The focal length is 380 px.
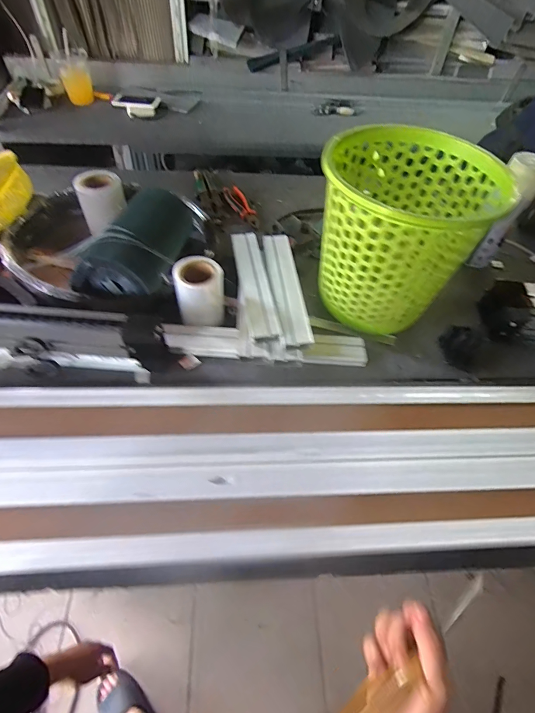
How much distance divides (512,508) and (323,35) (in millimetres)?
1800

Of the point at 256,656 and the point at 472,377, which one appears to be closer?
the point at 472,377

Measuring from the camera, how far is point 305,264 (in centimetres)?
75.3

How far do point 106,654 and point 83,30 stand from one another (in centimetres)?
201.9

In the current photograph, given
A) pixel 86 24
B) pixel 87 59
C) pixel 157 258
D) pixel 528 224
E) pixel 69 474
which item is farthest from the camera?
pixel 86 24

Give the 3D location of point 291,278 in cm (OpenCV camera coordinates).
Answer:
(4.2, -13.4, 64.8)

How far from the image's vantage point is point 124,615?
3.910 feet

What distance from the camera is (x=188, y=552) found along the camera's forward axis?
1.357ft

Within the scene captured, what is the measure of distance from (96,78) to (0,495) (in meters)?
1.510

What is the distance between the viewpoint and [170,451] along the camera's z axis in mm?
470

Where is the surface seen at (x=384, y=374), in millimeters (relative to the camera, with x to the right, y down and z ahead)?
(186, 29, 597)

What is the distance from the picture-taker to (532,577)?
1.355m

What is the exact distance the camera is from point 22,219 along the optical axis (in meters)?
0.625

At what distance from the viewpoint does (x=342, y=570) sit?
1.435ft

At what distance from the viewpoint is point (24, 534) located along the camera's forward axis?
15.83 inches

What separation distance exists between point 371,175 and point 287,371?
1.163ft

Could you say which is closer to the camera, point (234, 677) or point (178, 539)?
point (178, 539)

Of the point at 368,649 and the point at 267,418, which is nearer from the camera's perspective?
the point at 368,649

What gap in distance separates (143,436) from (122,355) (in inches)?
4.80

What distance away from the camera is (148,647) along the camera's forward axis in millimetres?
1159

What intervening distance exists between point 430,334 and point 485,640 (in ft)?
4.019

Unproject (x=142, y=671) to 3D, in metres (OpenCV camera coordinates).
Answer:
(-0.375, 0.945, 1.125)

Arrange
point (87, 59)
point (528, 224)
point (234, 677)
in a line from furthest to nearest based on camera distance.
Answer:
point (87, 59) → point (234, 677) → point (528, 224)
